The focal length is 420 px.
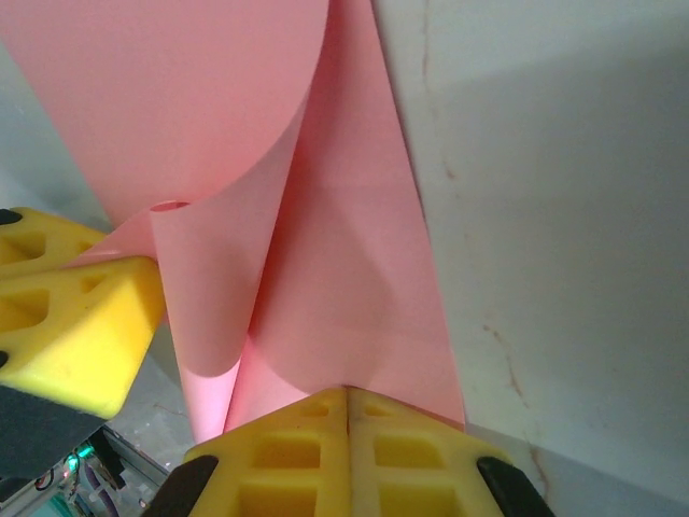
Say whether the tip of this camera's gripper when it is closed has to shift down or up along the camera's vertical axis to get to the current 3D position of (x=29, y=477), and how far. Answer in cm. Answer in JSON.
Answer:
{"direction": "down", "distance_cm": 2.4}

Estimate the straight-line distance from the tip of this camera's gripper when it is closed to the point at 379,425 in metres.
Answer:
0.022

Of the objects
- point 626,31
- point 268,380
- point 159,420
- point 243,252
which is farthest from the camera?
point 159,420

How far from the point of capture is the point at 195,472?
0.197 feet

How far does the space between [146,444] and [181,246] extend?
206 mm

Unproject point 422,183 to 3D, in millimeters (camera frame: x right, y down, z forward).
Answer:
(11, -10, 58)

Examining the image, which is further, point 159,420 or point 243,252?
point 159,420

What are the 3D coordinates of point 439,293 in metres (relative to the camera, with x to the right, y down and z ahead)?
(0.015, 0.005, 0.065)

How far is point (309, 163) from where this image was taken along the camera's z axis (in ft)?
0.223

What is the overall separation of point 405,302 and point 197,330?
0.053 meters

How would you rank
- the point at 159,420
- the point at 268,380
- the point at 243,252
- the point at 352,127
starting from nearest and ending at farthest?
the point at 352,127, the point at 243,252, the point at 268,380, the point at 159,420

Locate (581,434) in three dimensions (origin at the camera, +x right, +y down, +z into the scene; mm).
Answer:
(35, 26, 62)

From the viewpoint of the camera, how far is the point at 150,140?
9.2cm

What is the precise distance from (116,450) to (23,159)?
251mm

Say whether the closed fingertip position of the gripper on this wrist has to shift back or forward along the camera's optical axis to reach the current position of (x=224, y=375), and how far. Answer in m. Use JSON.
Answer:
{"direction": "forward", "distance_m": 0.018}

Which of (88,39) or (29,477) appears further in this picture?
(29,477)

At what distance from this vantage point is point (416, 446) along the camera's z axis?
0.236 ft

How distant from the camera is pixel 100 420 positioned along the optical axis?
0.106 meters

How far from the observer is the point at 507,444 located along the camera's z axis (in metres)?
0.072

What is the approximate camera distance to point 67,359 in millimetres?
90

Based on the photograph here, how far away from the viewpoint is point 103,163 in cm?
10.9

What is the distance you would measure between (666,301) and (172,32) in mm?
83

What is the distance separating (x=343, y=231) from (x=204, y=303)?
4.0cm

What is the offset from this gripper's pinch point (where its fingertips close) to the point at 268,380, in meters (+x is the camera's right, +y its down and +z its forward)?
(-0.021, -0.002, 0.016)

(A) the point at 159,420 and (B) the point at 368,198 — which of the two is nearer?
(B) the point at 368,198

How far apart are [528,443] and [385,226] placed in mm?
43

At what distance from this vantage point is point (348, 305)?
0.079 metres
